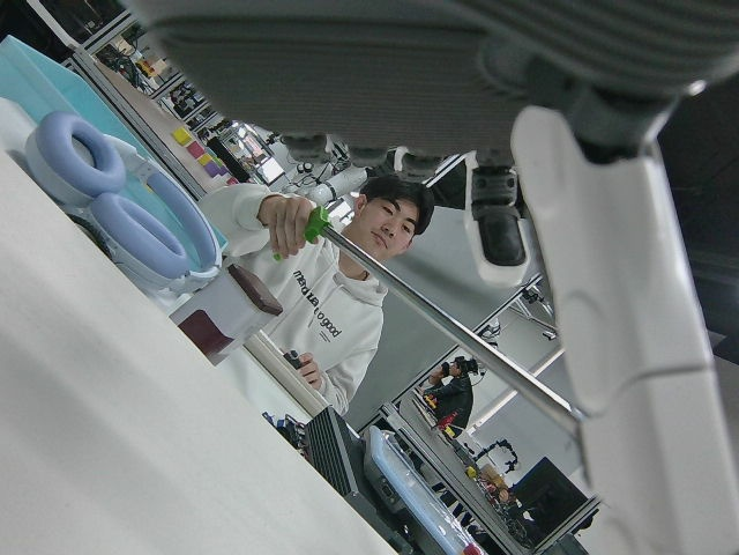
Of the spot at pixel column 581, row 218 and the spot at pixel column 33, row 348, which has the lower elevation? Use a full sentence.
Of the spot at pixel column 581, row 218 and the spot at pixel column 33, row 348, the spot at pixel column 33, row 348 is lower.
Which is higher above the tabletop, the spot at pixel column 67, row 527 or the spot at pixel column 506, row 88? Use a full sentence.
The one that's higher is the spot at pixel column 506, row 88.
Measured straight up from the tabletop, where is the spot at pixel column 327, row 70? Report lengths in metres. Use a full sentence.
Measured up from the tabletop, the spot at pixel column 327, row 70 is at 0.155 meters.
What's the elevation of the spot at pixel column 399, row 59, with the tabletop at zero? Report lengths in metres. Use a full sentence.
The spot at pixel column 399, row 59 is 0.163 meters above the tabletop.
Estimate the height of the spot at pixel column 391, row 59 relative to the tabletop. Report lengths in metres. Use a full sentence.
Relative to the tabletop, the height of the spot at pixel column 391, row 59 is 0.162 meters.
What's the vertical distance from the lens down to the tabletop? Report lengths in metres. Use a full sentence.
The camera is 0.137 meters above the tabletop.
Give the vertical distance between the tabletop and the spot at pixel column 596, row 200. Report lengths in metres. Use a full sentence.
Relative to the tabletop, the height of the spot at pixel column 596, row 200 is 0.170 meters.
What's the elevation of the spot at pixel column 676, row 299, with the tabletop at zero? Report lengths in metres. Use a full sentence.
Relative to the tabletop, the height of the spot at pixel column 676, row 299 is 0.168 meters.
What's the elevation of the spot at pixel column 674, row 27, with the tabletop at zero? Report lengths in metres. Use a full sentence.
Relative to the tabletop, the height of the spot at pixel column 674, row 27 is 0.184 meters.
